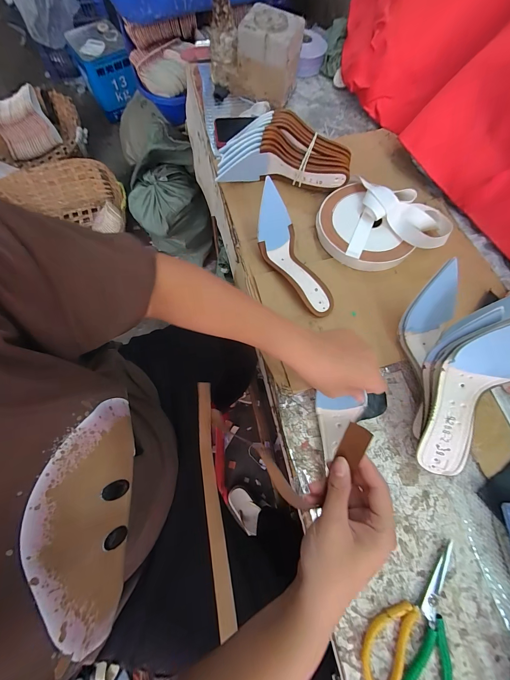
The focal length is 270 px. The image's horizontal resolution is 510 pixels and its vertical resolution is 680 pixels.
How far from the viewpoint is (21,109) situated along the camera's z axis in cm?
147.7

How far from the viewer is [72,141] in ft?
5.043

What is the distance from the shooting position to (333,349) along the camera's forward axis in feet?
1.061

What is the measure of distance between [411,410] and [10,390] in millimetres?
492

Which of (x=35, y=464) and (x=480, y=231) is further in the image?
(x=480, y=231)

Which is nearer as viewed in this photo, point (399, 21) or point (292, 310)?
point (292, 310)

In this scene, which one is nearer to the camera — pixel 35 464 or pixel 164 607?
pixel 35 464

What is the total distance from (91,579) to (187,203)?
1.110m

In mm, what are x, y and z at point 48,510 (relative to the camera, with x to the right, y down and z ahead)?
(-158, 130, 205)

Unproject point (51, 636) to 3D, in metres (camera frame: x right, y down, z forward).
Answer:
(-0.133, 0.193, 0.175)

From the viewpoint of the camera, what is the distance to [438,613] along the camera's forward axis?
0.343 meters

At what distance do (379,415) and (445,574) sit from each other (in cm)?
21.3

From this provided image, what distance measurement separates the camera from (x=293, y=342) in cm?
32.8

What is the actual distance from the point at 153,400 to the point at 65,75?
8.142ft

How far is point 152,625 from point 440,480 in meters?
0.462

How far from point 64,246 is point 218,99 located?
0.636 m

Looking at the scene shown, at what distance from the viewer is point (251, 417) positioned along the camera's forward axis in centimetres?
111.4

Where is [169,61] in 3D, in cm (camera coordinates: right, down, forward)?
(-25.7, -83.2, 80.2)

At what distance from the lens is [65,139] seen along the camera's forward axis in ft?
5.218

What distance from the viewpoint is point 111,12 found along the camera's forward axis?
1515 mm

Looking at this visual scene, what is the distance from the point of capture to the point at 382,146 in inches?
23.37

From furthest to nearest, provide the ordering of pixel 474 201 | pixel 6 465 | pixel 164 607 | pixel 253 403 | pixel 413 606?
pixel 253 403, pixel 474 201, pixel 164 607, pixel 413 606, pixel 6 465

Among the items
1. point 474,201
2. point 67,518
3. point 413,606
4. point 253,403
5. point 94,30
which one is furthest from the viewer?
point 94,30
